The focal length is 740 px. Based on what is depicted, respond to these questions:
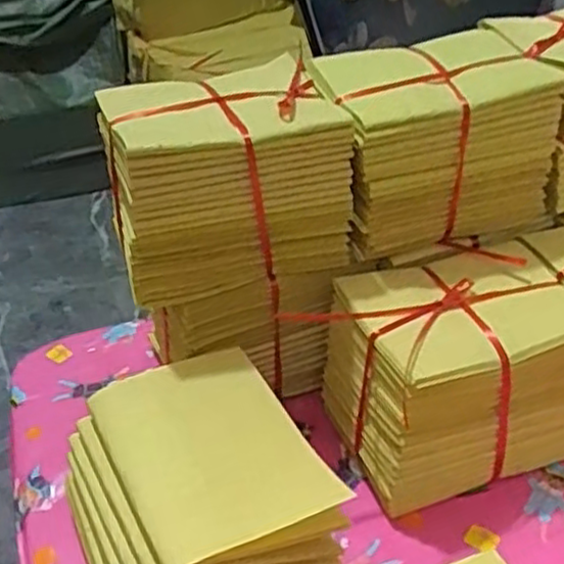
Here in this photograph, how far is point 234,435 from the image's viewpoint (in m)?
0.45

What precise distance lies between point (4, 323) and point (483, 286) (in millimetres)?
1648

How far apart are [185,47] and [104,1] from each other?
0.26 metres

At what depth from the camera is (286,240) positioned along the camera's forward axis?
0.54m

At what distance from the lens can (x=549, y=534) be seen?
52.4cm

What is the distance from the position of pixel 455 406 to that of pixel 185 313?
0.20m

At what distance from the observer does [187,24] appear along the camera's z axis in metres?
1.98

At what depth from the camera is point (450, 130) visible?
1.714 ft

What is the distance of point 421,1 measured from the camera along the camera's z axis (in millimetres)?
1174

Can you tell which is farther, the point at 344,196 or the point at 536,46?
the point at 536,46

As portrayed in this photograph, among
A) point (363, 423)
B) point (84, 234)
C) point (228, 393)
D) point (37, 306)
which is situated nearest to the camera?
point (228, 393)

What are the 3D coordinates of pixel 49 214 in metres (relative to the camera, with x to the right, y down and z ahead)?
(-0.743, -0.217, 2.327)

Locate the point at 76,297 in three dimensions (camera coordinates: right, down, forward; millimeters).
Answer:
(-562, 43, 1999)

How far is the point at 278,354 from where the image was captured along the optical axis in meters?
0.59

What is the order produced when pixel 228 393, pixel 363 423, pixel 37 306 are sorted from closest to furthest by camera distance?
pixel 228 393
pixel 363 423
pixel 37 306

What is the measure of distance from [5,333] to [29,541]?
1518 mm

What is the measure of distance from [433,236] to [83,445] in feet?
0.99

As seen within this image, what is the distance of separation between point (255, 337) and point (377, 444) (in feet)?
0.41

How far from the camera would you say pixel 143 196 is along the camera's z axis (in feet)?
1.57

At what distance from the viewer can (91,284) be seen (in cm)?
201.6

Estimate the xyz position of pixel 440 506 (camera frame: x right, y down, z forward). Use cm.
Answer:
(11.5, 16.3, 54.6)

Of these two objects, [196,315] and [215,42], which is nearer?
[196,315]

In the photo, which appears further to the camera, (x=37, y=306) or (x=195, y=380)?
(x=37, y=306)
